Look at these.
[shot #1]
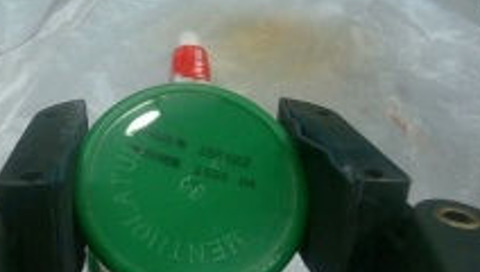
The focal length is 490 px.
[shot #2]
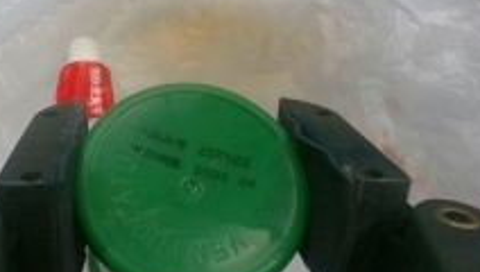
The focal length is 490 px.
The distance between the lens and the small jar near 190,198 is 7.2 centimeters.
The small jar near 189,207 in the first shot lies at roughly 7.2 centimeters from the camera.
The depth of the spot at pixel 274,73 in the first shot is 32.5 centimeters.
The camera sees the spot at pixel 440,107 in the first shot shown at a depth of 33.8 centimeters.
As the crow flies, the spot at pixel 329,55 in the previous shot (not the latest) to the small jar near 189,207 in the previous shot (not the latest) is 29.3 centimeters.
